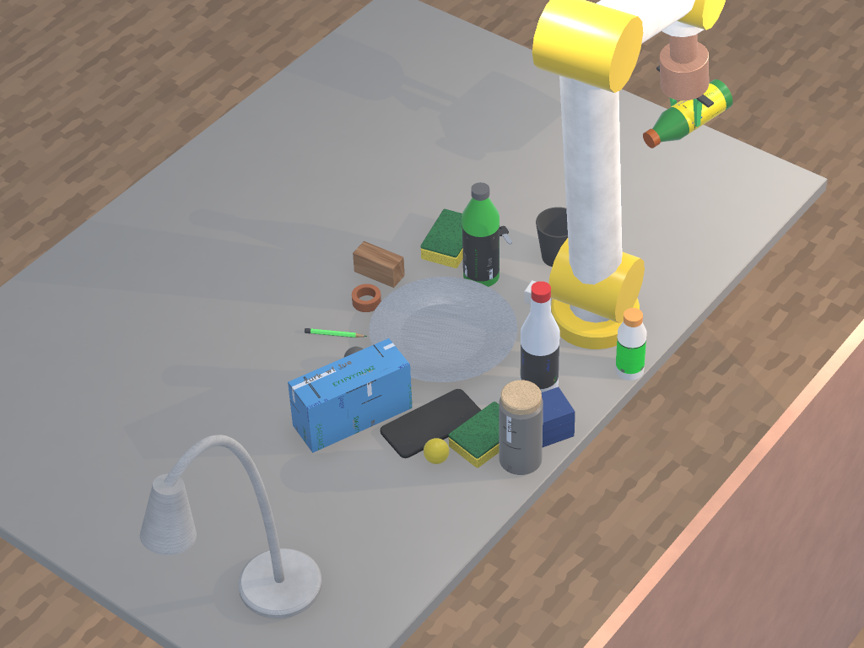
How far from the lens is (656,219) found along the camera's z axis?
10.996ft

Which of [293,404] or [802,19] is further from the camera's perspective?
[802,19]

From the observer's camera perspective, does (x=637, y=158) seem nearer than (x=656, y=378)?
Yes

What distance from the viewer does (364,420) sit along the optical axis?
3.01 meters

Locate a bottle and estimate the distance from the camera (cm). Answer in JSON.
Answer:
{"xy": [684, 116], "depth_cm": 322.2}

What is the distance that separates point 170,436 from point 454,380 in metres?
0.46

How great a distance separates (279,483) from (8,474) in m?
0.42

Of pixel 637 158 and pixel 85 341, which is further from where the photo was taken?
pixel 637 158

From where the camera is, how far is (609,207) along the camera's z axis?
2932 millimetres

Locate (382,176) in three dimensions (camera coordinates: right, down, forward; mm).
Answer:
(-88, -262, 3451)

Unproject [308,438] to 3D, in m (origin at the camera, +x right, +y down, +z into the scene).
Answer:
(-0.191, 0.176, 2.984)

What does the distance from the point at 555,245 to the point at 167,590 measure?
886mm

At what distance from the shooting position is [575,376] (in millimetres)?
3095

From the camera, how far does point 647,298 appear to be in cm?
321.6

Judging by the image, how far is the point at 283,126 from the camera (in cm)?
355.6

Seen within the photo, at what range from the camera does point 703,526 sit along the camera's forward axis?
2.63 m

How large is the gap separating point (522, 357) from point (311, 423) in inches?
13.47

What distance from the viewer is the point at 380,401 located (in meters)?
3.00
